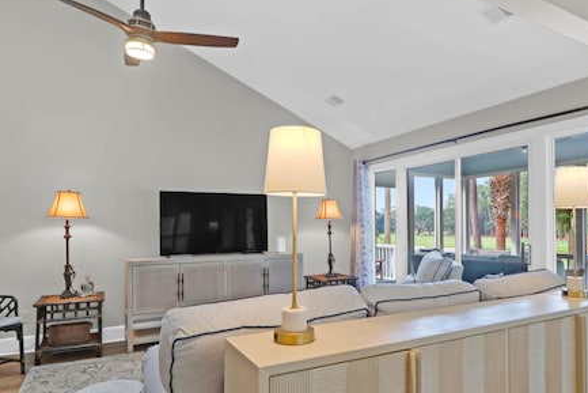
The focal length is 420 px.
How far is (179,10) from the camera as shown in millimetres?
4519

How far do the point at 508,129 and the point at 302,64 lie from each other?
2.31 meters

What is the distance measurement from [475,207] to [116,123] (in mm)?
4033

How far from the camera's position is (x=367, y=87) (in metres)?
4.72

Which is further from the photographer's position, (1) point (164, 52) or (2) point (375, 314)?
(1) point (164, 52)

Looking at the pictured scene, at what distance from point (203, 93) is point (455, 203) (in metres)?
3.30

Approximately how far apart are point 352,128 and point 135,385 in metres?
4.53

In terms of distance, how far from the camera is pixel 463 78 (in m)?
3.86

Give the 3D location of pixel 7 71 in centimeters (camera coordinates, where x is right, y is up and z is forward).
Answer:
(-275, 120, 460)

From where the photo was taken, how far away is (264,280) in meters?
5.00

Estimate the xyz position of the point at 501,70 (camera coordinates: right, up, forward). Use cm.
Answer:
(181, 110, 355)

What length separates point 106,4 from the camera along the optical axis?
201 inches

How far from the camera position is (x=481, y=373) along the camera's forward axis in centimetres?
144

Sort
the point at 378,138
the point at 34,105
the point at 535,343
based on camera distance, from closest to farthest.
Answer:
the point at 535,343
the point at 34,105
the point at 378,138

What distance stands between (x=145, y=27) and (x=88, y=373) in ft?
9.25

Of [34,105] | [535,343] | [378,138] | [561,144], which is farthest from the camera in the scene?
[378,138]

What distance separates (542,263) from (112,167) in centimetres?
450

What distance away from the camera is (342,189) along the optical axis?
6170 mm

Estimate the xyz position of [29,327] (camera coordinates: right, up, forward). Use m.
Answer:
(-2.66, -1.34, 4.57)

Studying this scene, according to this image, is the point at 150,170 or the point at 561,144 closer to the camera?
the point at 561,144

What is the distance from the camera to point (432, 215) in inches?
196

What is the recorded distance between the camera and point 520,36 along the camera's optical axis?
315 centimetres

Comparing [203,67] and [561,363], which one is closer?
[561,363]
